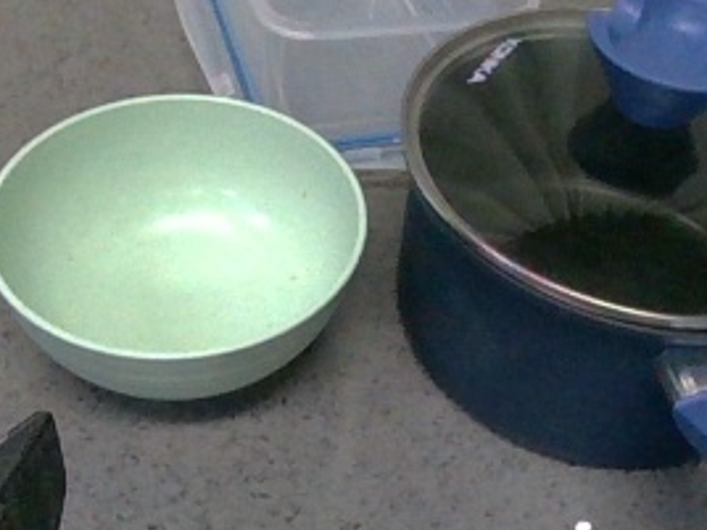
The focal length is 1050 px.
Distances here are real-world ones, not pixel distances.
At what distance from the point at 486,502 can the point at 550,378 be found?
51mm

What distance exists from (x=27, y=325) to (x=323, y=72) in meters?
0.174

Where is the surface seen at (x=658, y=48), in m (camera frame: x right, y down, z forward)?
(0.102, -0.072, 0.343)

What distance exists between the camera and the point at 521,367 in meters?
0.356

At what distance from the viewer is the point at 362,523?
35.8 cm

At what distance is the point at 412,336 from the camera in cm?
40.7

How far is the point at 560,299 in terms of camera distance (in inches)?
12.62

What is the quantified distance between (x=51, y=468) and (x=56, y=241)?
312 millimetres

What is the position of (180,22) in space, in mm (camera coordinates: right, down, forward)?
(-94, -133, 570)

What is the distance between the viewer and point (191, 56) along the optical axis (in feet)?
1.798

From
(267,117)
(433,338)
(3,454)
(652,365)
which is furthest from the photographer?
(267,117)

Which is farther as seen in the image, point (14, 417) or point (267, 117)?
point (267, 117)

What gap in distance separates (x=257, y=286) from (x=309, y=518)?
10.1cm

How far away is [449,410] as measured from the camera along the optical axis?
0.394 metres

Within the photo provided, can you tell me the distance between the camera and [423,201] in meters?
0.349

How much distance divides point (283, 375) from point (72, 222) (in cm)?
10.0

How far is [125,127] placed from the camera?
412mm

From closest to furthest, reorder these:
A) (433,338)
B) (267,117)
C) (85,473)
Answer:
1. (85,473)
2. (433,338)
3. (267,117)

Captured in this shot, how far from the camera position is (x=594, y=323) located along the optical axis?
0.319m

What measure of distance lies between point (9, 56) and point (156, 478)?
0.873 feet

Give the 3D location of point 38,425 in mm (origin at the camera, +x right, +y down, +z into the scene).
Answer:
(-29, 15, 99)

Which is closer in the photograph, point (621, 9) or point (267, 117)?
point (621, 9)

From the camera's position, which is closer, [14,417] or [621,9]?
[621,9]
